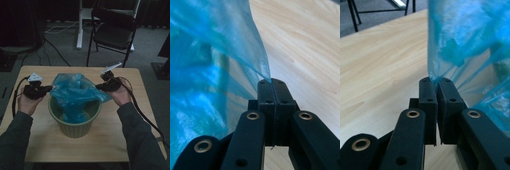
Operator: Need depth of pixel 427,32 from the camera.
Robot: About 424 mm.
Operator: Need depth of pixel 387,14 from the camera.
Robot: About 1538 mm.
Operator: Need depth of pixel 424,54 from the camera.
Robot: About 370 mm.
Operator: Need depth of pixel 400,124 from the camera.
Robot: About 66 mm.
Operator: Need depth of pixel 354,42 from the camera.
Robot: About 372 mm.
